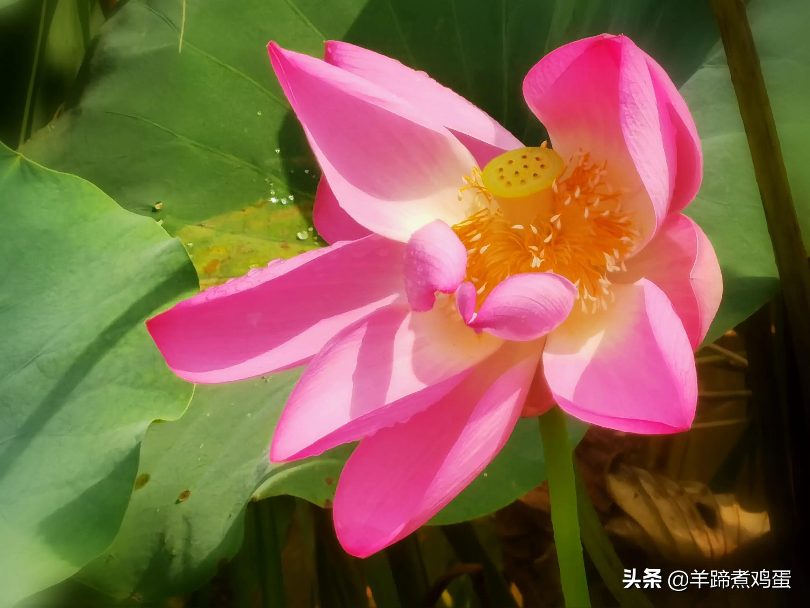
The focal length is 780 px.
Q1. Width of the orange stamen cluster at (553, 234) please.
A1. Approx. 6.7 centimetres

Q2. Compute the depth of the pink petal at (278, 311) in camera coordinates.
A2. Approx. 29.4 centimetres

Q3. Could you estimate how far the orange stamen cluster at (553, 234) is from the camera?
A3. Approx. 31.3 centimetres

